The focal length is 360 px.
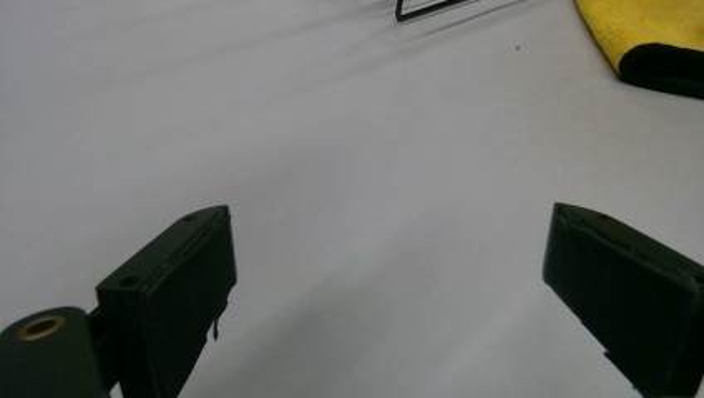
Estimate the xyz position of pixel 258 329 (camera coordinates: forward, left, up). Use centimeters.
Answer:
(13.2, 3.5, -4.8)

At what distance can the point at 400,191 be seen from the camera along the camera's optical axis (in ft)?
0.582

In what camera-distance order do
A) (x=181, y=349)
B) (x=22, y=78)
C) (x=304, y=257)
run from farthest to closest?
(x=22, y=78) → (x=304, y=257) → (x=181, y=349)

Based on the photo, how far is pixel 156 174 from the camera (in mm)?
171

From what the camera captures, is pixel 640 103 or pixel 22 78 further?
pixel 640 103

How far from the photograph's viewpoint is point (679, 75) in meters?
0.248

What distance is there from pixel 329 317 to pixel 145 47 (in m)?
0.214

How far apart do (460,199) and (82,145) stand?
0.623 ft

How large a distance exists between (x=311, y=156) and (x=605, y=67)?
0.238 meters

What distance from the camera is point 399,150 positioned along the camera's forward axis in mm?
194

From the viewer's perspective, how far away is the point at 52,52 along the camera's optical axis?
0.725 ft

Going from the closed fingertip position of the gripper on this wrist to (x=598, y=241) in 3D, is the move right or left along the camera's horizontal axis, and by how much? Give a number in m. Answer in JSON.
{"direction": "right", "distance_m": 0.042}

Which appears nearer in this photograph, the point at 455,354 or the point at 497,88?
the point at 455,354

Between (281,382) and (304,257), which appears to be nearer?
(281,382)

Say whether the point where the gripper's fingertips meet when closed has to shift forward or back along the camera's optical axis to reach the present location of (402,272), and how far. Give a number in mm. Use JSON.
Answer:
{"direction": "forward", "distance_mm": 37}

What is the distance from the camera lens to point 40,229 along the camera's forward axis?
148mm

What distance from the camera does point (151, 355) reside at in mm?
61

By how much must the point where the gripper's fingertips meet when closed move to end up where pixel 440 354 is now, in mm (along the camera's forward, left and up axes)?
(18, -23, -49)

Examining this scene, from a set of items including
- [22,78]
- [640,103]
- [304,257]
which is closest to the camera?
[304,257]

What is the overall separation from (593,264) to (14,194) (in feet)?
0.711

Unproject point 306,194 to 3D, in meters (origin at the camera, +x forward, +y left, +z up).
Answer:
(0.171, 0.022, 0.002)

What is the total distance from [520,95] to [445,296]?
0.516 feet

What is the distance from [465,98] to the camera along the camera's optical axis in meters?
0.227

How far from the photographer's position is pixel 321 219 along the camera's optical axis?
16.3 cm

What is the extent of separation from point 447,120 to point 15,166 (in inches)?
8.67

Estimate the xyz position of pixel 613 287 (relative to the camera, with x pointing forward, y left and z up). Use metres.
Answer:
(0.072, -0.053, -0.018)

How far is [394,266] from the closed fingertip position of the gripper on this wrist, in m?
0.045
